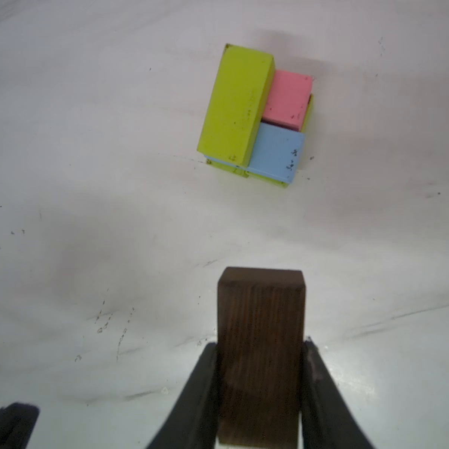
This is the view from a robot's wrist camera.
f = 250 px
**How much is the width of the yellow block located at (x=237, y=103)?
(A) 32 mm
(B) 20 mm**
A

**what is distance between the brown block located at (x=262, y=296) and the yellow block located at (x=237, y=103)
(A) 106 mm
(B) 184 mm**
A

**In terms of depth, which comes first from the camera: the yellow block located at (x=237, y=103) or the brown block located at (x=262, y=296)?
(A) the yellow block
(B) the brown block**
B

